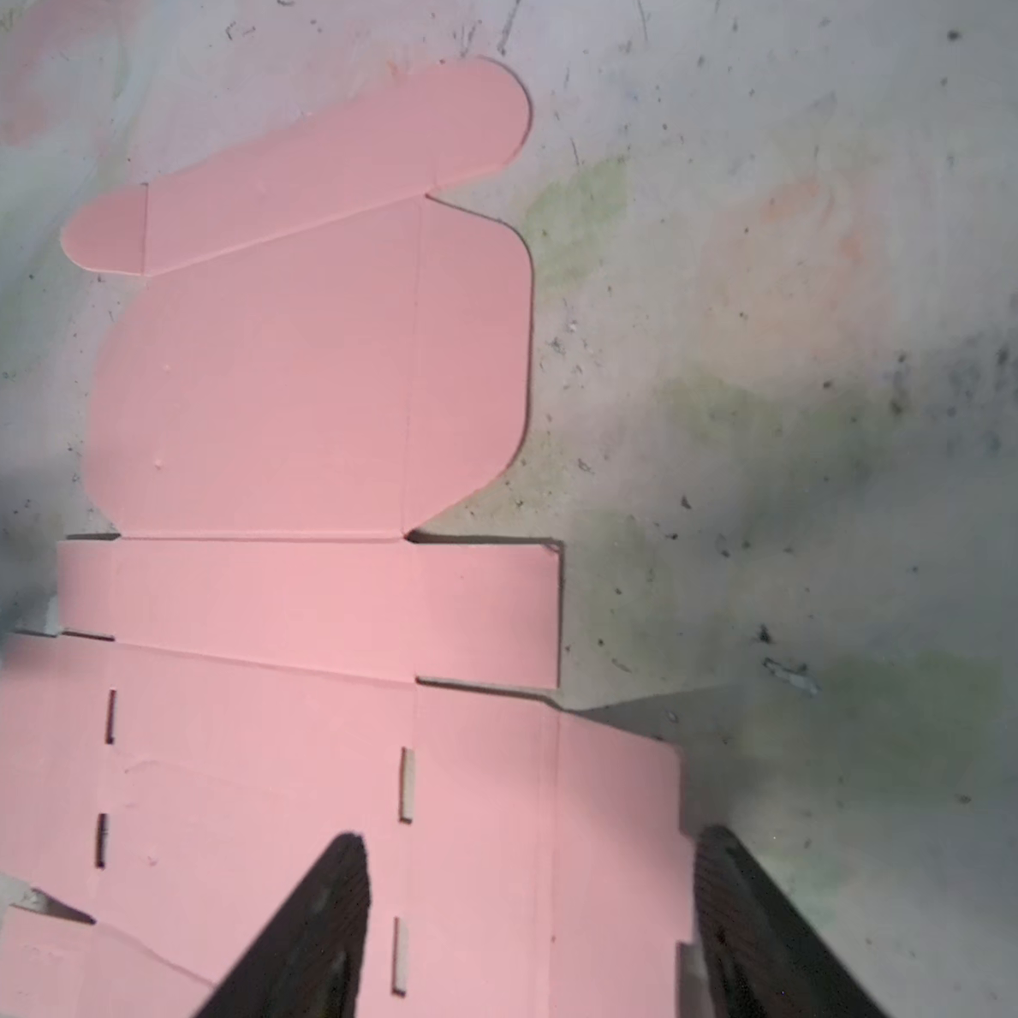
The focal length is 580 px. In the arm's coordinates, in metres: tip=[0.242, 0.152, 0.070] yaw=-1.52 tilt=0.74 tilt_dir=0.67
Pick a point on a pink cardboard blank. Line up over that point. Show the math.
Pink cardboard blank: pixel (391, 610)
Where the gripper would land: (623, 772)
Gap right in the picture ≈ -0.071 m
Gap up in the picture ≈ 0.037 m
Picture right, in the arm's axes = (cos(yaw), sin(yaw)) = (cos(-1.52), sin(-1.52)) = (0.051, -0.999)
Picture up, in the arm's axes = (-sin(yaw), cos(yaw)) = (0.999, 0.051)
Move = gap right × picture right + gap up × picture up = -0.071 × (0.051, -0.999) + 0.037 × (0.999, 0.051) = (0.033, 0.073) m
New position = tip + move = (0.242, 0.152) + (0.033, 0.073) = (0.275, 0.225) m
Length of the move = √(0.033² + 0.073²) = 0.080 m
Already lined up (within 0.02 m)? 0.080 ≥ 0.02, so no
